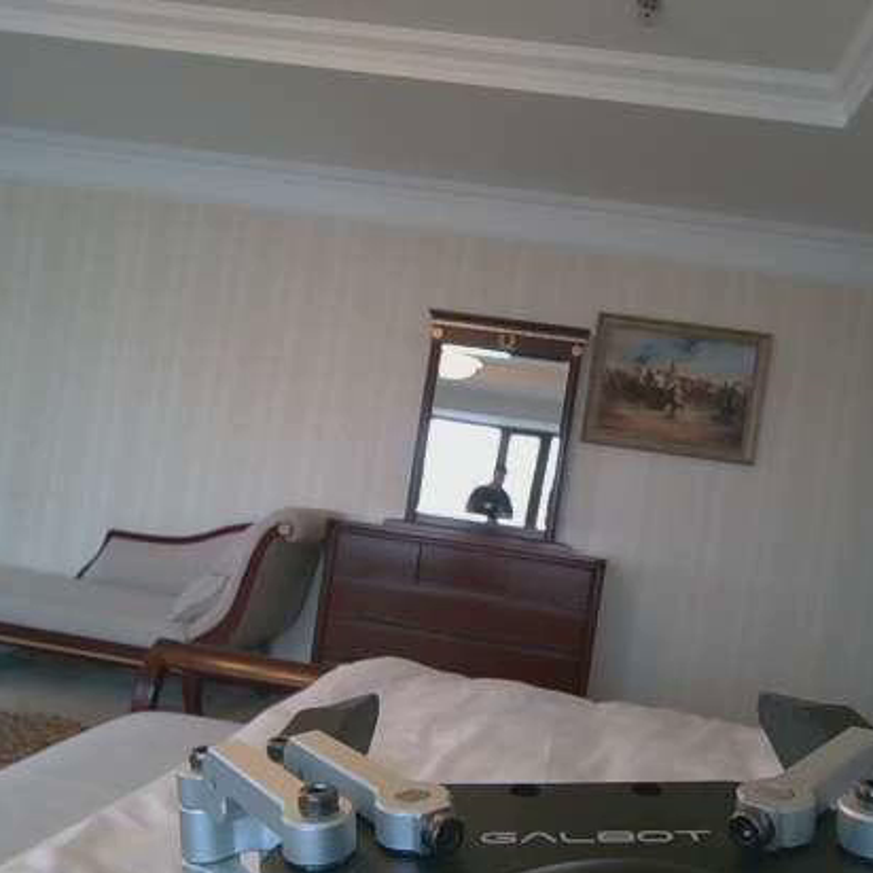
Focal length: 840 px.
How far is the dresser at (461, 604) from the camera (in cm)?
332.7
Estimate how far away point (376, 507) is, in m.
3.764
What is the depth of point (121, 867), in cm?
76.0
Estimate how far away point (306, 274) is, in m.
3.778
